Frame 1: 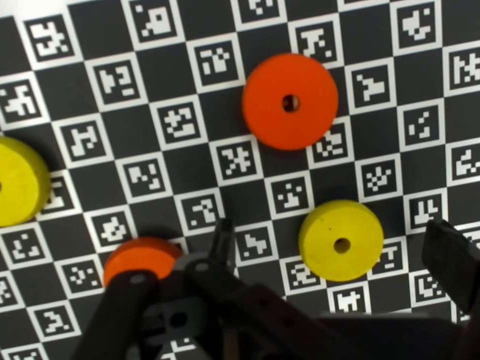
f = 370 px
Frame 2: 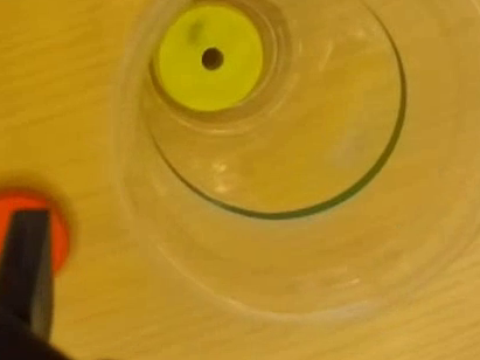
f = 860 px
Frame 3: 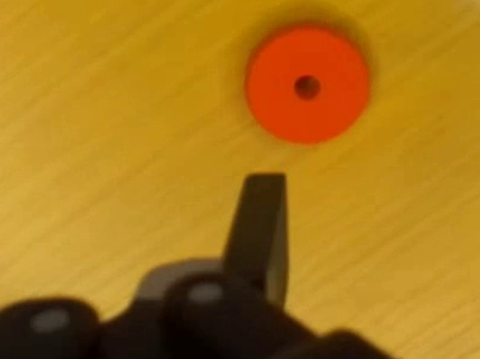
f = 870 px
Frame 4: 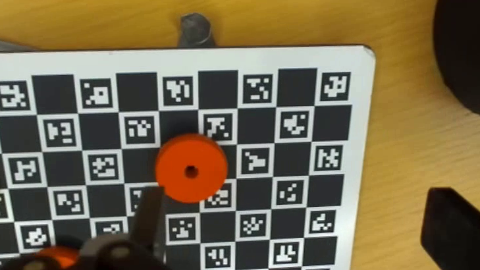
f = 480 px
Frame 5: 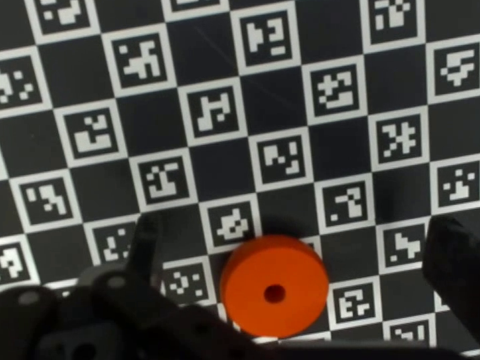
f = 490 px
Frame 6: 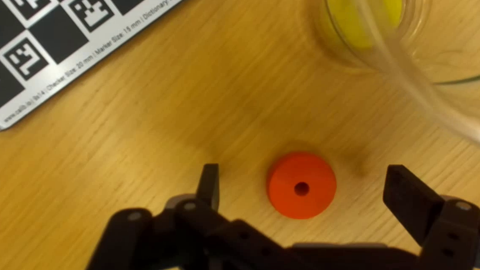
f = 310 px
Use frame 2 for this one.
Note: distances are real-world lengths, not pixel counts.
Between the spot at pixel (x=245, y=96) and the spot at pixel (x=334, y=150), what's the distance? Estimated: 4.0 centimetres.
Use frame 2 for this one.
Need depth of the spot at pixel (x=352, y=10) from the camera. I'd say 30.3 centimetres.
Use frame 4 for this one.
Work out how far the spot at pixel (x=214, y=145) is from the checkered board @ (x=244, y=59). It comes to 4.5 centimetres.
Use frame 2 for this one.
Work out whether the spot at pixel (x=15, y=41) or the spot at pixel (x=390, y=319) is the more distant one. The farther one is the spot at pixel (x=390, y=319).
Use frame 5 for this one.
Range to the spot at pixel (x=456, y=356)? Depth: 9.7 centimetres.
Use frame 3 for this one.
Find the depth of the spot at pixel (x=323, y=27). 25.4 centimetres from the camera.
